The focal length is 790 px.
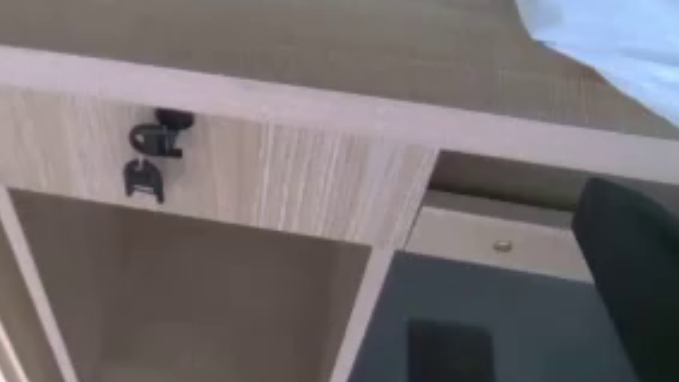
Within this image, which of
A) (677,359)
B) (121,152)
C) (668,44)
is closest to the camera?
(677,359)

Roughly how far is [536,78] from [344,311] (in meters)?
0.369

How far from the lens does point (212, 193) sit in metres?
0.498

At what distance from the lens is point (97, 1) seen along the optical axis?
0.417 meters

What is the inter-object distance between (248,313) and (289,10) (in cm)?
60.6

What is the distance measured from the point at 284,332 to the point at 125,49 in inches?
24.65

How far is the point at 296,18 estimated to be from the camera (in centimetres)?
42.9

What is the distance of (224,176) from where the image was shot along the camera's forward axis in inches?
19.00

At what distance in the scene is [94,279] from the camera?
835mm

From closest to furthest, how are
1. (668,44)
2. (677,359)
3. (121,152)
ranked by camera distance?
1. (677,359)
2. (668,44)
3. (121,152)

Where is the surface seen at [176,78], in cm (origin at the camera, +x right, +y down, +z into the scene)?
(-8.3, -5.6, 39.7)

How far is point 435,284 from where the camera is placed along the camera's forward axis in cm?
121.0

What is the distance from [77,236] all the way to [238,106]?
40.4 cm

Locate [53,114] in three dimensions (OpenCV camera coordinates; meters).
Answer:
(-0.166, -0.045, 0.446)

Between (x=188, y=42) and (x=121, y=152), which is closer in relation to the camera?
(x=188, y=42)

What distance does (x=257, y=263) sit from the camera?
1.022 metres

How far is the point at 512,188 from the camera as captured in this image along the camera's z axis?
19.92 inches

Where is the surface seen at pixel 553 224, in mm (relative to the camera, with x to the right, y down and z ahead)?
(124, 22, 506)

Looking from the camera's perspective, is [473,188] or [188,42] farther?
[473,188]

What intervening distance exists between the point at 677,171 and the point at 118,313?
27.33 inches

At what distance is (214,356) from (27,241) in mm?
380

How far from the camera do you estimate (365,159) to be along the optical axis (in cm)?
46.1
